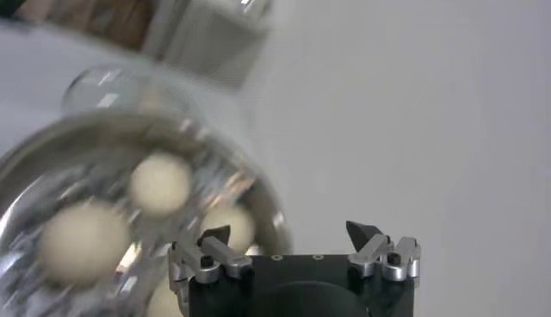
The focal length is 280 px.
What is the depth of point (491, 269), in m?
0.38
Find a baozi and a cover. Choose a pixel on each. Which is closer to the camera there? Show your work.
Baozi: at (161, 183), depth ≈ 34.8 cm
Cover: at (112, 87), depth ≈ 63.0 cm
Compare the depths: 34.8 < 63.0
Closer: baozi
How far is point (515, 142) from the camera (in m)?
0.38
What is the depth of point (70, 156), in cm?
31.7
